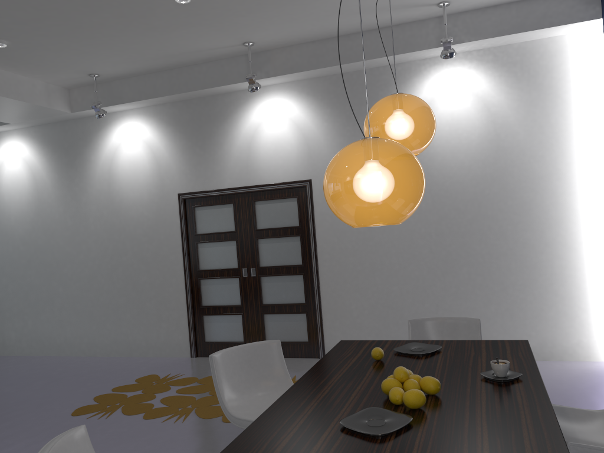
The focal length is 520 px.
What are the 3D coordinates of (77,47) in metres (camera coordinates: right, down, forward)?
(-2.25, -1.80, 5.25)

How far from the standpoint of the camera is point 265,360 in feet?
11.2

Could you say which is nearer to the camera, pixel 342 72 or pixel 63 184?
pixel 342 72

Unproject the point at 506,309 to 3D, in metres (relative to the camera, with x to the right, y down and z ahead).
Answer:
(2.09, 0.85, 5.34)

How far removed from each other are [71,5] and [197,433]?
11.8 feet

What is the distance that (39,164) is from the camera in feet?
23.8

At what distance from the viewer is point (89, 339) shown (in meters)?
7.05

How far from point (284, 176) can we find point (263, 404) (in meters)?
3.33

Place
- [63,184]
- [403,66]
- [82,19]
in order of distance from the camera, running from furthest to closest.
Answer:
[63,184] > [403,66] > [82,19]

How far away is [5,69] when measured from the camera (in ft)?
18.8

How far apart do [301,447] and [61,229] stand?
6316 mm

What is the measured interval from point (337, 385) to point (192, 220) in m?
4.41

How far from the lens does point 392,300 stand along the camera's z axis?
5.72m

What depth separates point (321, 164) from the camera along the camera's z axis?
593 cm

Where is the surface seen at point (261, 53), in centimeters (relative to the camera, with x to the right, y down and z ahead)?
(-46, -192, 581)

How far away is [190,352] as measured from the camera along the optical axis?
6.54 m

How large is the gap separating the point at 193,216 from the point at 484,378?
472 centimetres

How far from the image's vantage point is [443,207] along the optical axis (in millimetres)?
5518

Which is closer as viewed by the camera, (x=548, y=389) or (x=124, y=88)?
(x=548, y=389)

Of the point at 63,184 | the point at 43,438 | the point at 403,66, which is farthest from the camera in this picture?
the point at 63,184

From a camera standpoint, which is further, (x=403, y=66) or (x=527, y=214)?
(x=403, y=66)

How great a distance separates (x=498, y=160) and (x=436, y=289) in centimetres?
148

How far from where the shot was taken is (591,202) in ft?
16.6
